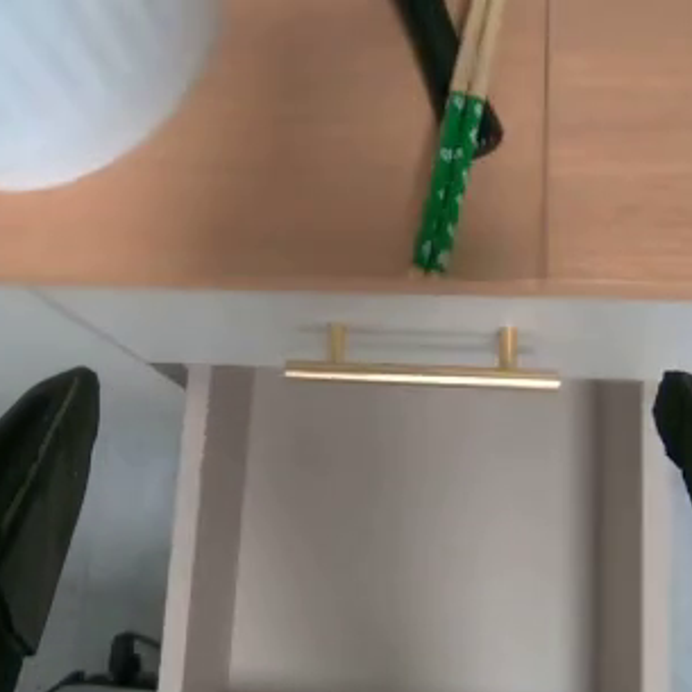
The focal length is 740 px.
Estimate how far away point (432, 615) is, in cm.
65.7
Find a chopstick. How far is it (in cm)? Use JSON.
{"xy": [445, 169], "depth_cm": 27.9}
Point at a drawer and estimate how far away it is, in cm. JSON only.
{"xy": [418, 600], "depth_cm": 66.1}
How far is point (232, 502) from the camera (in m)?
0.649
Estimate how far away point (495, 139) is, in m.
0.288
